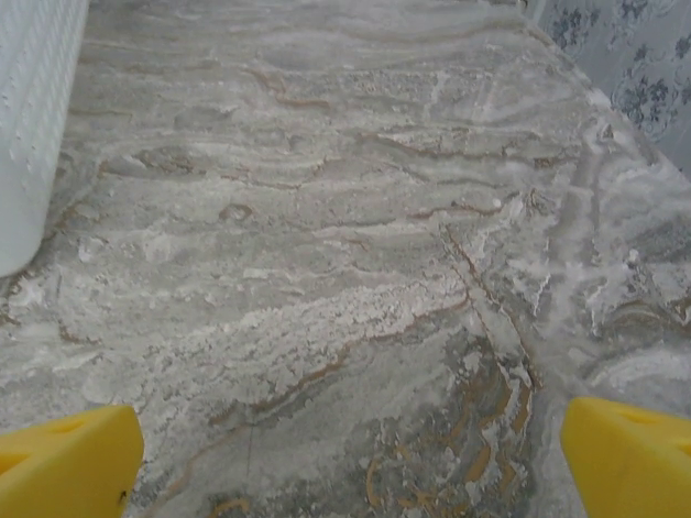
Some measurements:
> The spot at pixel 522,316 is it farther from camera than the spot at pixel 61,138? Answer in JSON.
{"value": false}
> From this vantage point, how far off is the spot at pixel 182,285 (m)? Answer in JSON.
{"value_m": 0.172}
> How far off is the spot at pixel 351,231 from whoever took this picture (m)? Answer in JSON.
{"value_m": 0.193}
